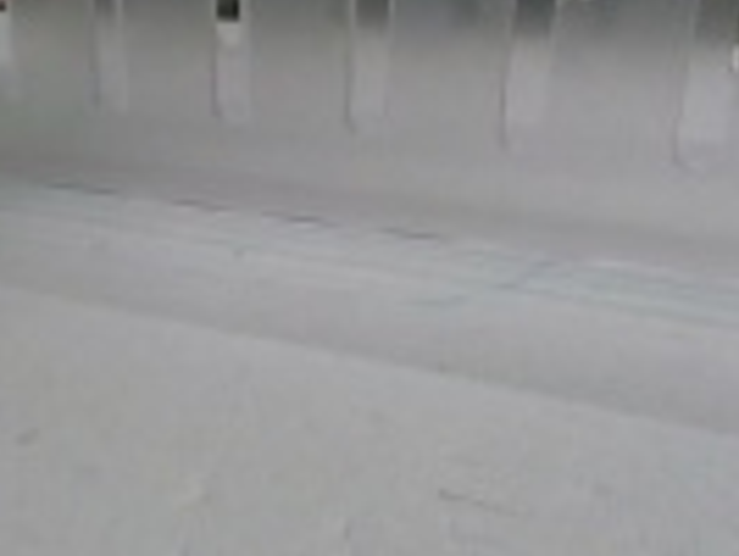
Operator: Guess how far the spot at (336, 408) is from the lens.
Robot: ~24.3 cm
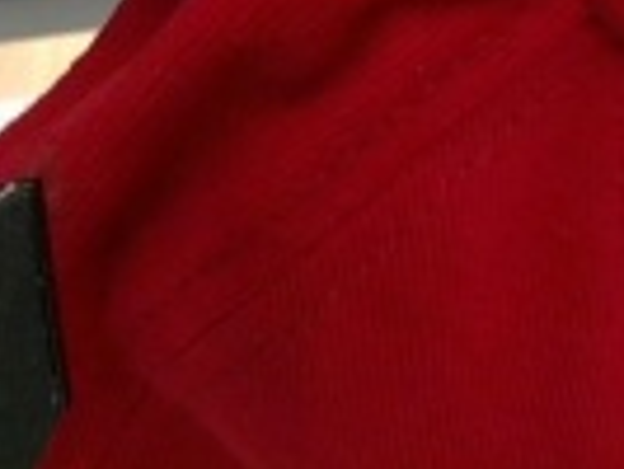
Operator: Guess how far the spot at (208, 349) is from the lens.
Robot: ~11.4 cm
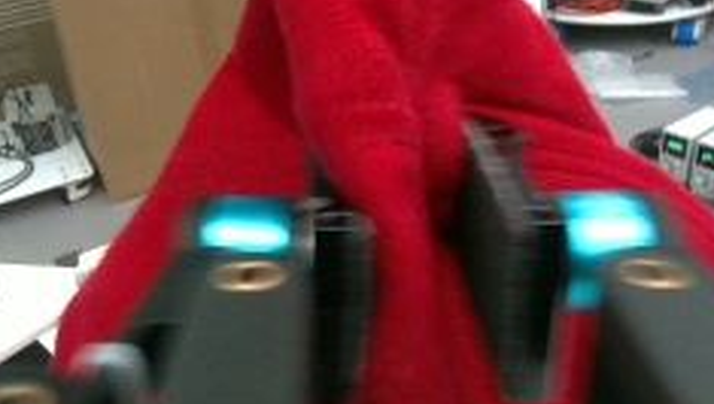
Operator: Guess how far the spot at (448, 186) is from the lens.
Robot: ~10.3 cm
